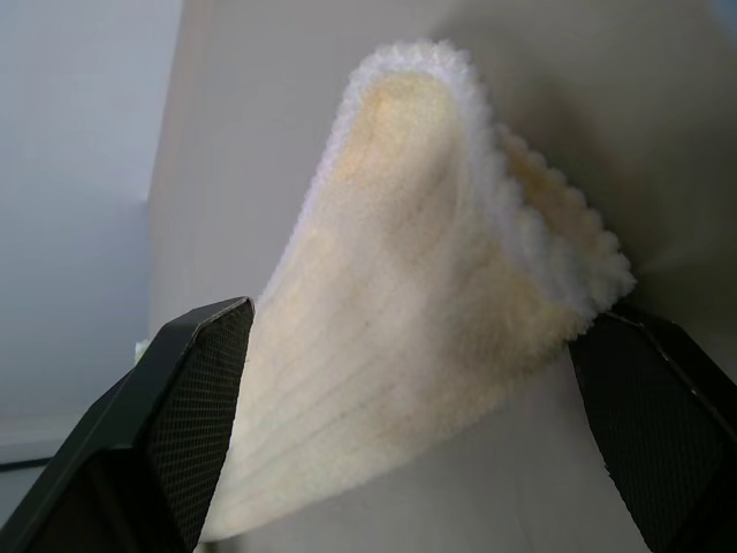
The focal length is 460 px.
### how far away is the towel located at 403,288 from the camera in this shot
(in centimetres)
Roughly 11.1 cm.

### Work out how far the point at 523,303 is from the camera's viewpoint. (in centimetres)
Close to 7.9 cm.

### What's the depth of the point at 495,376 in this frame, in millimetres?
Estimated at 86 mm.

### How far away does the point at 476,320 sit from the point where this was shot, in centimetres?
It's 8.6 cm away.

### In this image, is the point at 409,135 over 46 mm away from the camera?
yes

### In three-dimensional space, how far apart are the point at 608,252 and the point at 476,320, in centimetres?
About 2.5 cm.

